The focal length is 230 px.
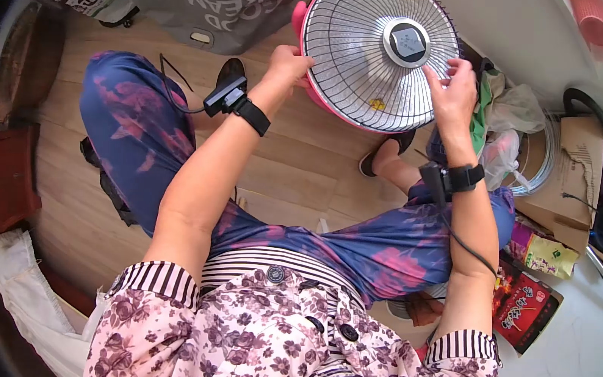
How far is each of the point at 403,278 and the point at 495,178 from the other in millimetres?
468

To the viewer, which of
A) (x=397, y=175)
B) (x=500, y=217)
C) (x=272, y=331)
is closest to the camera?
(x=272, y=331)

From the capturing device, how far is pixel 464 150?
26.0cm

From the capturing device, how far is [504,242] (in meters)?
0.302

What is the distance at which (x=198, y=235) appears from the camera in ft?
0.897

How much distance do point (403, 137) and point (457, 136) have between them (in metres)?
0.429

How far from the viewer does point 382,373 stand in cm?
16.2

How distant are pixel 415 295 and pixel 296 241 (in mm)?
575

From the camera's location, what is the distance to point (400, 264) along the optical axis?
0.373 m

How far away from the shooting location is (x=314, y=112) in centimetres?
71.4

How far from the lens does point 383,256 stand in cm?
39.3

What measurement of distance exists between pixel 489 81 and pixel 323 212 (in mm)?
716

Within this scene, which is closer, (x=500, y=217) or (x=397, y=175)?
(x=500, y=217)

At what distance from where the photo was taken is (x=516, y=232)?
740mm

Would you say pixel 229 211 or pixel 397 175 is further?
pixel 397 175

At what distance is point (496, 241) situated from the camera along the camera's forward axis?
0.260 meters

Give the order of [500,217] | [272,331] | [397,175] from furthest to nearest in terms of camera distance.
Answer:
1. [397,175]
2. [500,217]
3. [272,331]

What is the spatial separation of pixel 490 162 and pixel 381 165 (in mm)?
356

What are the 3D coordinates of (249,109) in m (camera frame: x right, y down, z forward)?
(-0.070, -0.104, 0.294)

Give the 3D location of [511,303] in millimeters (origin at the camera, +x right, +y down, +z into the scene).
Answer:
(1020, 587, 689)

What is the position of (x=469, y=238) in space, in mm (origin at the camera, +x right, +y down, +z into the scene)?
(241, 75, 269)

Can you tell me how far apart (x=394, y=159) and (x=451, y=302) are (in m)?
0.443
